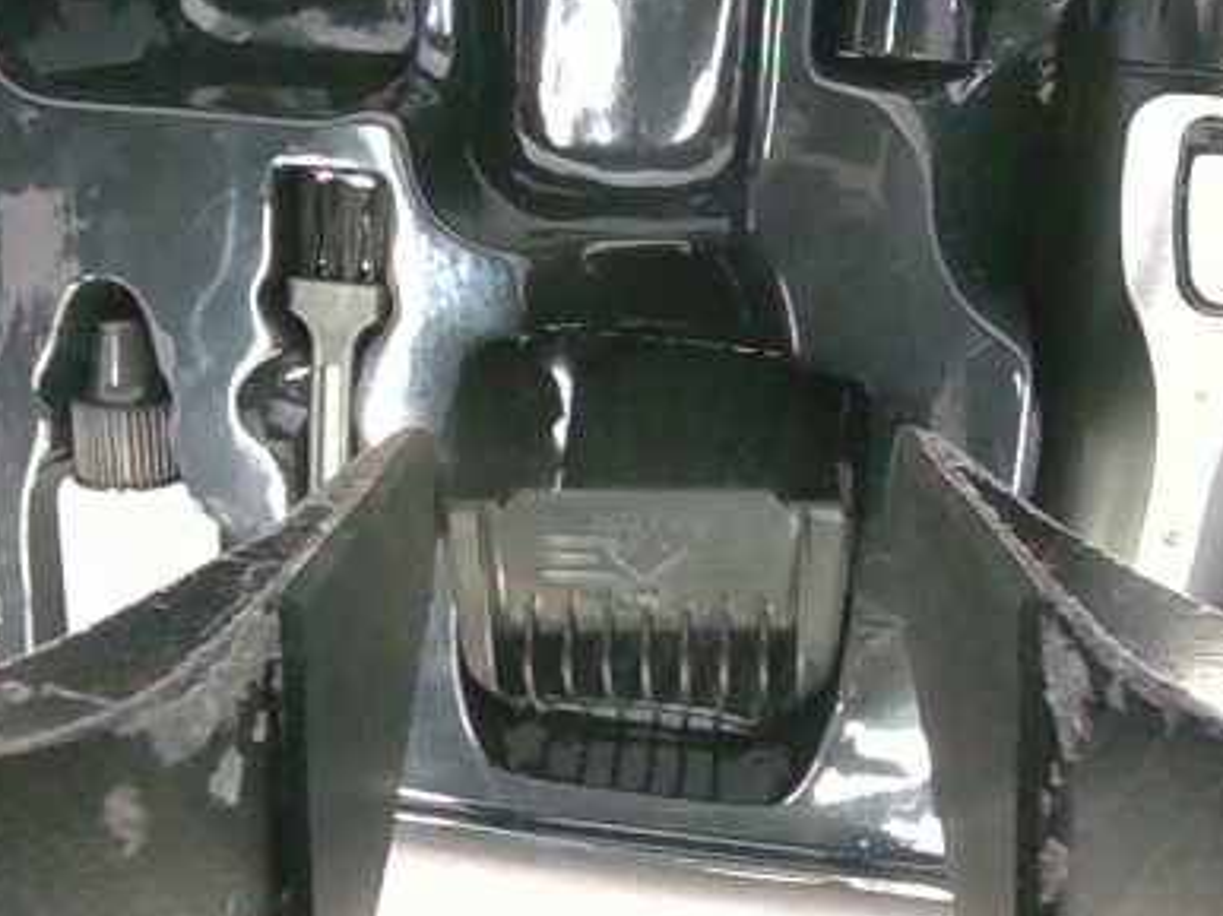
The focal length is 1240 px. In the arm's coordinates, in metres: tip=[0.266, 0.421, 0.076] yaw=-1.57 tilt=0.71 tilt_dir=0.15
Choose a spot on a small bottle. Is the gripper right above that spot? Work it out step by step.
Small bottle: pixel (134, 530)
Where the gripper would land: (666, 458)
Gap right in the image ≈ -0.074 m
Gap up in the image ≈ -0.015 m
Image right, in the arm's axes = (cos(yaw), sin(yaw)) = (cos(-1.57), sin(-1.57)) = (0.001, -1.000)
Image up, in the arm's axes = (-sin(yaw), cos(yaw)) = (1.000, 0.001)
Move = gap right · image right + gap up · image up = -0.074 · (0.001, -1.000) + (-0.015) · (1.000, 0.001) = (-0.015, 0.074) m
Goal = tip + move = (0.266, 0.421) + (-0.015, 0.074) = (0.251, 0.495) m
Distance to move = √((-0.015)² + 0.074²) = 0.076 m
Lined up (within 0.02 m)? 0.076 ≥ 0.02, so no
